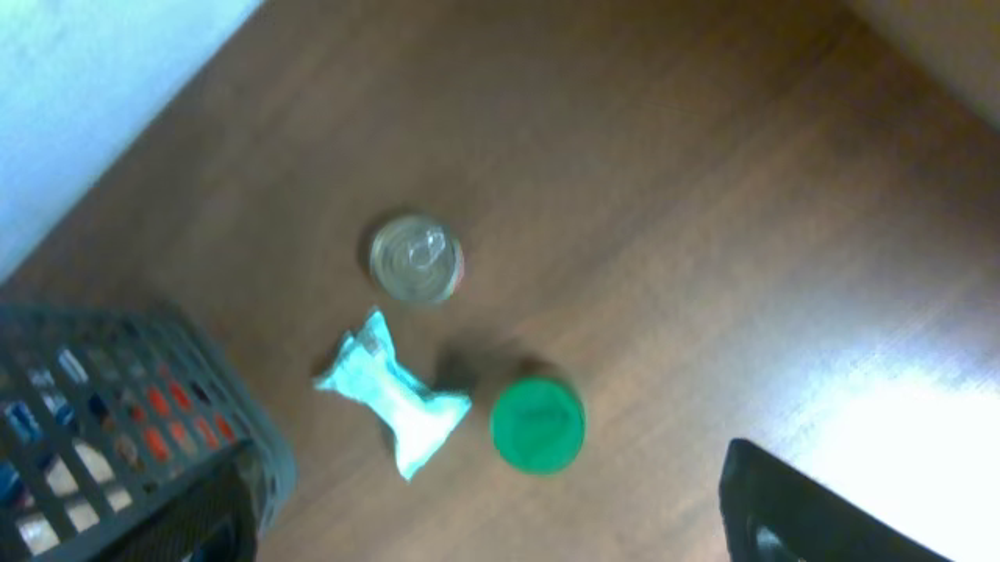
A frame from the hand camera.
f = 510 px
From this photo, how wide is the green cap seen at [536, 419]?
=> Looks like 65 mm.
If I'm looking through this camera, how far away is the green cap seen at [536, 419]?
=> The camera is 350 mm from the green cap seen at [536, 419].
